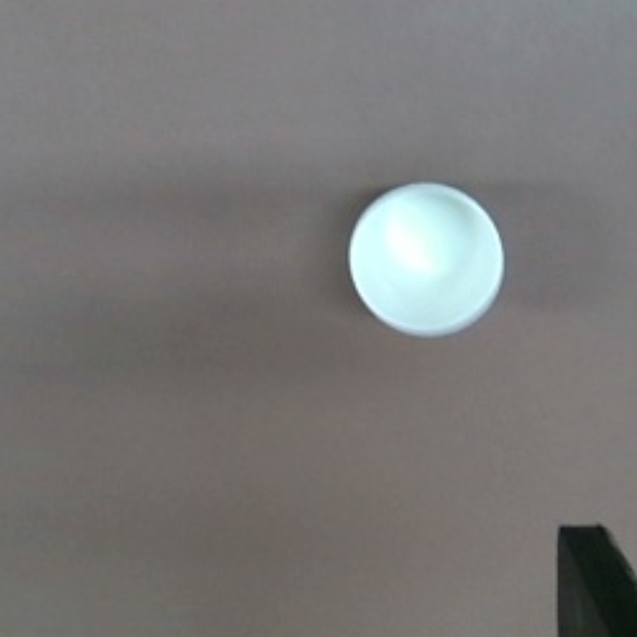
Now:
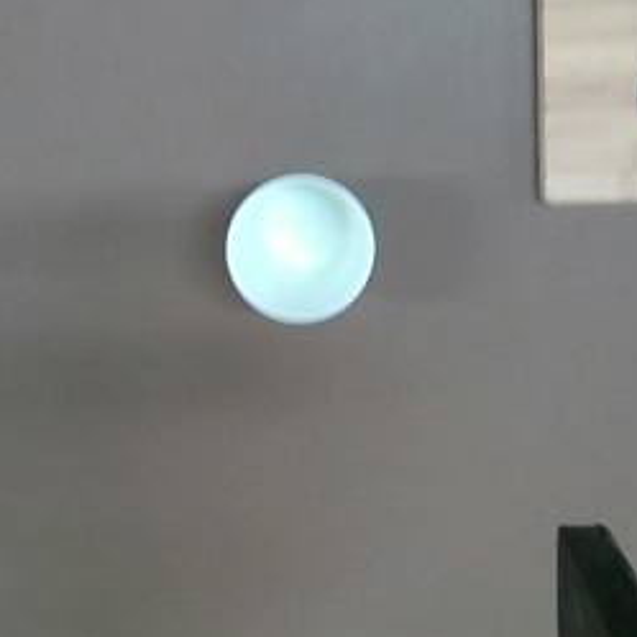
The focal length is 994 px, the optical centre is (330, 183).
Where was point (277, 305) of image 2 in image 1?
[402, 317]
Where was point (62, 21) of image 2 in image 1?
[186, 25]
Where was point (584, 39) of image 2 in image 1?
out of view
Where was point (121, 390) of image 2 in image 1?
[244, 393]
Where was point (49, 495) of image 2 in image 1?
[174, 494]
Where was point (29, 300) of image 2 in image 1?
[154, 302]
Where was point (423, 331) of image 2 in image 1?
[552, 341]
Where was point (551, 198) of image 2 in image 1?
out of view
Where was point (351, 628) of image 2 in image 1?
out of view
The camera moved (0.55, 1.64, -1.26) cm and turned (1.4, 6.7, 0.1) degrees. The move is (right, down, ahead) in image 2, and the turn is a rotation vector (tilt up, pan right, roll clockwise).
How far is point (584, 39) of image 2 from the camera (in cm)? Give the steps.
Match in image 1: out of view, so can't triangulate
Depth ≈ 57.1 cm
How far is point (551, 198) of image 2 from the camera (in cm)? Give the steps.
Match in image 1: out of view, so can't triangulate
Depth ≈ 58.1 cm
